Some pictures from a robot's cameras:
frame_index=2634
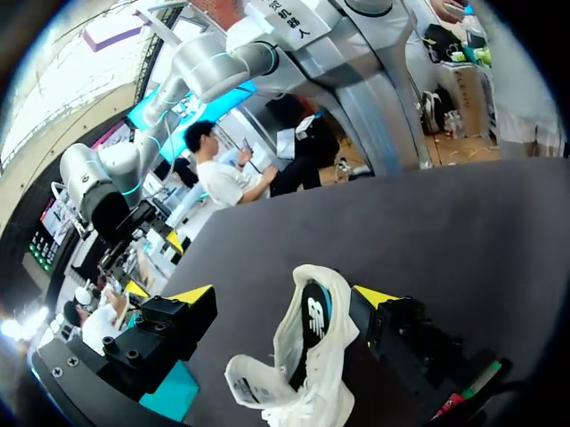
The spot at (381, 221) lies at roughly 34.0 cm from the camera.
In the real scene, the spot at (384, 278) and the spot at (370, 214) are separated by 15.1 cm, point to point.
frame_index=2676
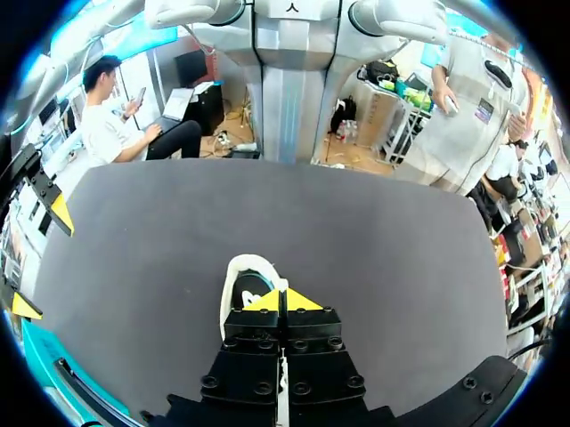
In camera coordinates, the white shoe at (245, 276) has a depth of 20.6 cm.
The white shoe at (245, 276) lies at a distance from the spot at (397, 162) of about 212.6 cm.
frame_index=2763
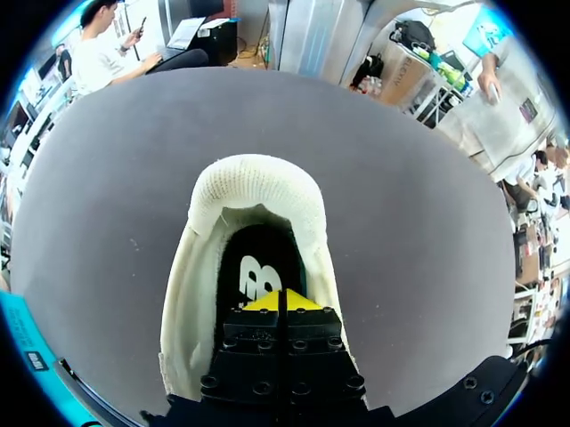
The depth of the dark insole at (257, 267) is 12.5 cm.
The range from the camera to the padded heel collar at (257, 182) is 9.2 cm.
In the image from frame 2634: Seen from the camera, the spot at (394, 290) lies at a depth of 23.7 cm.
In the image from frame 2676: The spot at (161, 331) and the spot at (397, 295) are 42.2 cm apart.
